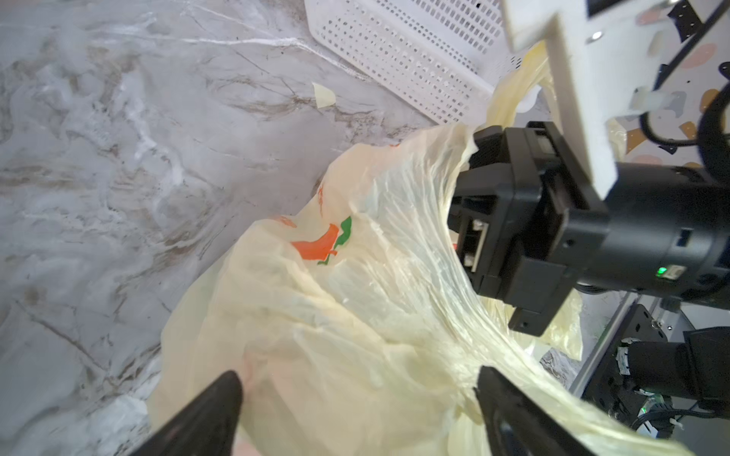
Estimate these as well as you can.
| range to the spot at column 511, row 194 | 10.1 cm |
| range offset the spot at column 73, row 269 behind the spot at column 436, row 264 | 10.3 cm |
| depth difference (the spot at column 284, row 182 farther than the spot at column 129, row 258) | 6.7 cm |
